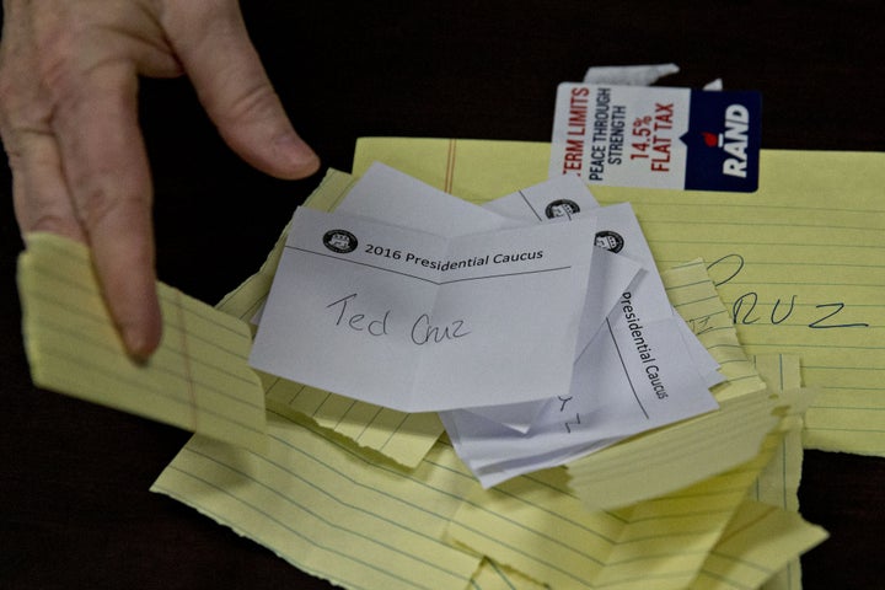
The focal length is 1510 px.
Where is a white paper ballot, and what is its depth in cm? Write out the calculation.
Location: (427, 311)
Edges: (262, 316), (582, 309)
Apparent size = sqrt((582 - 262)**2 + (316 - 309)**2) = 320 px
Real size ~ 11.2 cm
Depth = focal length * real size / apparent size = 1510 * 11.2 / 320 = 52.9 cm
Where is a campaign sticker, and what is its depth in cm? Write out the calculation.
Location: (658, 137)
Edges: (554, 132), (759, 144)
Apparent size = sqrt((759 - 554)**2 + (144 - 132)**2) = 205 px
Real size ~ 8.0 cm
Depth = focal length * real size / apparent size = 1510 * 8.0 / 205 = 58.9 cm
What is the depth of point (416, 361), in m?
0.524
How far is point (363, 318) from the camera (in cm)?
53.4
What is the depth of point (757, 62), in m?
0.615
